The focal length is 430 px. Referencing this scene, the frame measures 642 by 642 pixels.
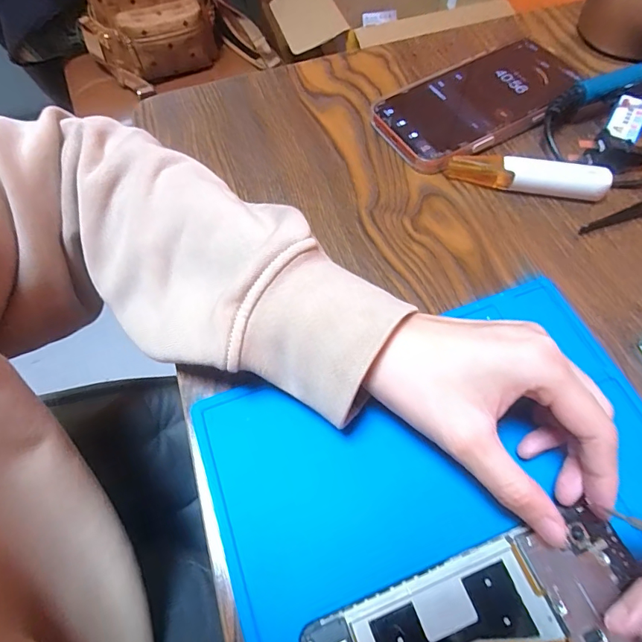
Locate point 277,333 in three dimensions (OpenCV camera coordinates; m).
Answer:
(-0.021, 0.006, 0.204)

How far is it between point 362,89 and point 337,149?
0.08 metres

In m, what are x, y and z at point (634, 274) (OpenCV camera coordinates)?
(0.198, -0.029, 0.273)

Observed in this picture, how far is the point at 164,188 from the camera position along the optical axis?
0.788 ft

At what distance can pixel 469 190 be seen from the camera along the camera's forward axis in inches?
12.20

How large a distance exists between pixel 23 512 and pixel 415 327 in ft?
0.83

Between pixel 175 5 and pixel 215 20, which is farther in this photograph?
pixel 215 20

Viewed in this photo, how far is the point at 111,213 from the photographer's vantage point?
246 mm

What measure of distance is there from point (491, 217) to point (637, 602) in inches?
8.77

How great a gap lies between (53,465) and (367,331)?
8.31 inches

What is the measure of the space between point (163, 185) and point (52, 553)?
23.8 cm

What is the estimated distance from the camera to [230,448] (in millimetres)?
233

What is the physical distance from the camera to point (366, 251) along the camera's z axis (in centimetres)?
28.5

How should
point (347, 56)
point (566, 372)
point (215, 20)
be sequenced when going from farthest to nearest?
point (215, 20) > point (347, 56) > point (566, 372)

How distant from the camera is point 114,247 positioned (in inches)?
9.79

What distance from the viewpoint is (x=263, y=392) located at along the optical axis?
24.1cm

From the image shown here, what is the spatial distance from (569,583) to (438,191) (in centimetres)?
24.2

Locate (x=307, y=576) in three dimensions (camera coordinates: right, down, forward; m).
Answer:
(-0.006, 0.119, 0.202)

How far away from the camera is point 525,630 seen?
0.18 m

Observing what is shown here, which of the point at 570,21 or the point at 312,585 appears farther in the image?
the point at 570,21

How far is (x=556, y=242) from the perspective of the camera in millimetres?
286

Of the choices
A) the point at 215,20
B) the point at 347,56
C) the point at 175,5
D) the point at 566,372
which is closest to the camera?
the point at 566,372
